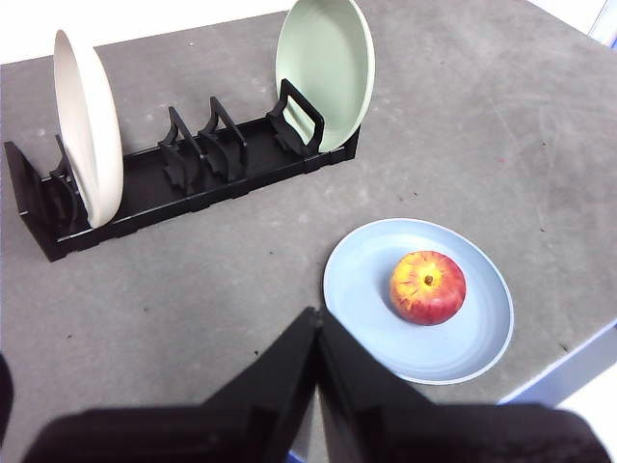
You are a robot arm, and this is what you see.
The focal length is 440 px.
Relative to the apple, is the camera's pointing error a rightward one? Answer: no
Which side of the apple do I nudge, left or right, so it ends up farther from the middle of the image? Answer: left
